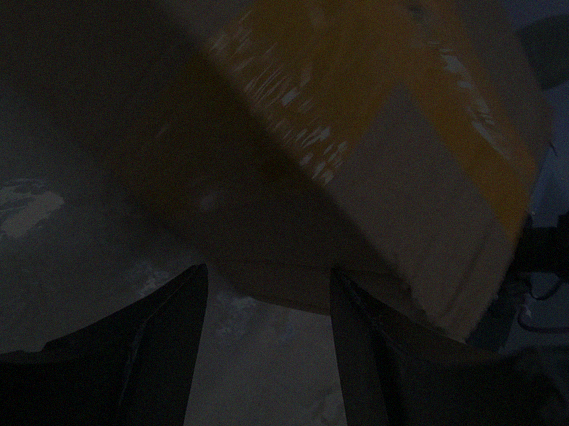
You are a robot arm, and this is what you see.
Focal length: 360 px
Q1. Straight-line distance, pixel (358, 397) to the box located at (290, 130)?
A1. ~7.3 centimetres

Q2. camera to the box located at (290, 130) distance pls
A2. ~9.8 centimetres

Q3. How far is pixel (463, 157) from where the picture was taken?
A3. ~13.9 centimetres

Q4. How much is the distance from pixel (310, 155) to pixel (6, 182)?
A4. ~19.2 centimetres

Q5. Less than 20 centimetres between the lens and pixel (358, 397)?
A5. yes

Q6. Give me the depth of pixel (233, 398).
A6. ~26.6 centimetres

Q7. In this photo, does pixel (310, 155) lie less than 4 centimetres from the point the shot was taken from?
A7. no

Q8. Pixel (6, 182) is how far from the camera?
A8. ~20.1 centimetres

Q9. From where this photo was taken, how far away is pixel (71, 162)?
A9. ~22.0 centimetres

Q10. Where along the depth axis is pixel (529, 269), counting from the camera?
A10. ~47.8 centimetres

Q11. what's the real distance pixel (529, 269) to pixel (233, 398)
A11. ~43.2 centimetres

